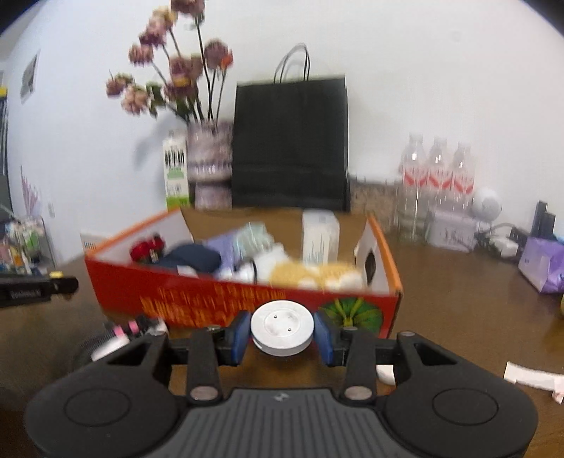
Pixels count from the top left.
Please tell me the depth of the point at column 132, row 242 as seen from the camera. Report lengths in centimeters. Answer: About 32.0 centimeters.
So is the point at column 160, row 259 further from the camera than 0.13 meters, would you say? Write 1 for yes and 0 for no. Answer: 1
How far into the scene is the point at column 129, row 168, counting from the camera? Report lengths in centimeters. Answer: 81.1 centimeters from the camera.
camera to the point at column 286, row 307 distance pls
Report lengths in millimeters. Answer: 139 millimeters from the camera.
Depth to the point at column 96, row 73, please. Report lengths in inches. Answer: It's about 27.3 inches away.
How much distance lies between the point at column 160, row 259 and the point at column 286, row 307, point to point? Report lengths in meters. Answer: The distance is about 0.220 meters.
